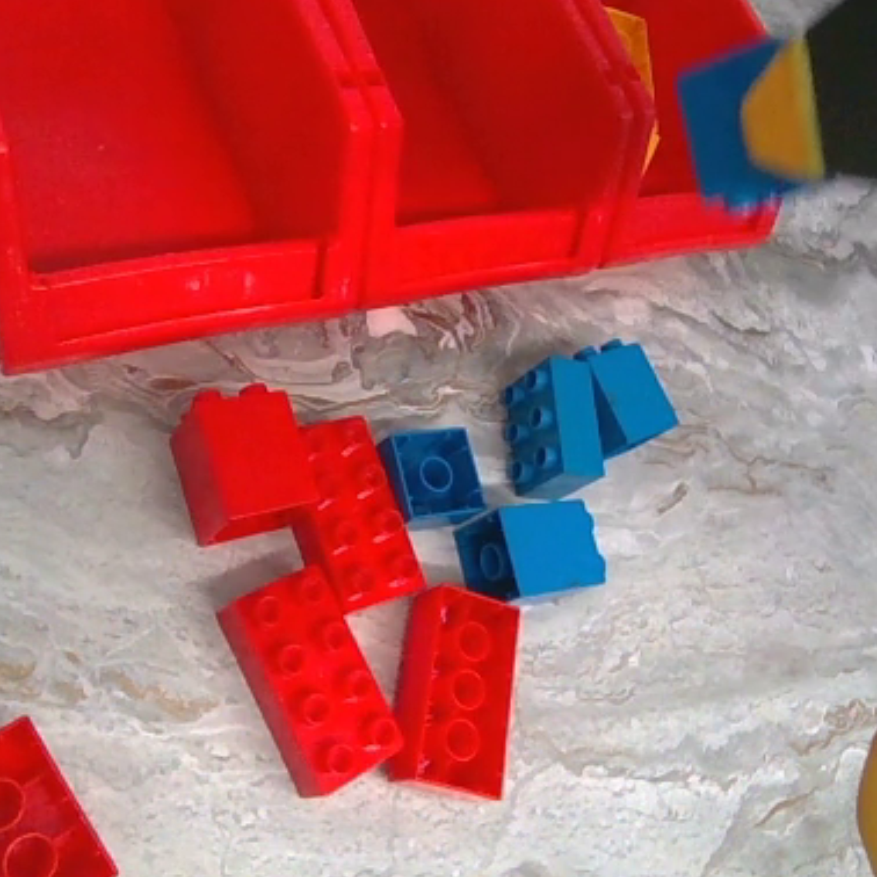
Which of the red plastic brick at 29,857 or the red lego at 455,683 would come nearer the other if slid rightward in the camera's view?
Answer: The red plastic brick.
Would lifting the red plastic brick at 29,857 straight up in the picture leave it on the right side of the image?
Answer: No.
